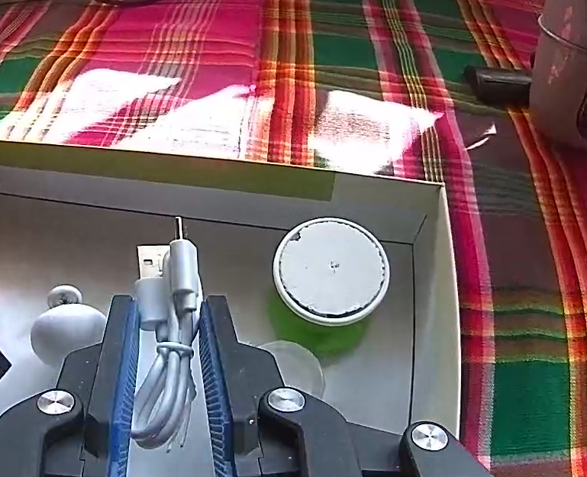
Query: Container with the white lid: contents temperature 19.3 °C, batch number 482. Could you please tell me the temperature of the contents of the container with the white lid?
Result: 19.3 °C
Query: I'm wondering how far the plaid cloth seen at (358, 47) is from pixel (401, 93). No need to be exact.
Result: 5 cm
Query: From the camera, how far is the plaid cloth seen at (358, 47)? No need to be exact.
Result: 26 cm
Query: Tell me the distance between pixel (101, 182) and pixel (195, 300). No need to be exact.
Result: 7 cm
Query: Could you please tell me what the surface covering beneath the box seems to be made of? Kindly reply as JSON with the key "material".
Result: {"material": "woven fabric"}
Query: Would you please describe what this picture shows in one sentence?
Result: A gripper with blue-lined jaws is positioned around a bundled white USB cable in a shallow box, which also holds a green container with a white lid and a small white object, all on a colourful plaid cloth.
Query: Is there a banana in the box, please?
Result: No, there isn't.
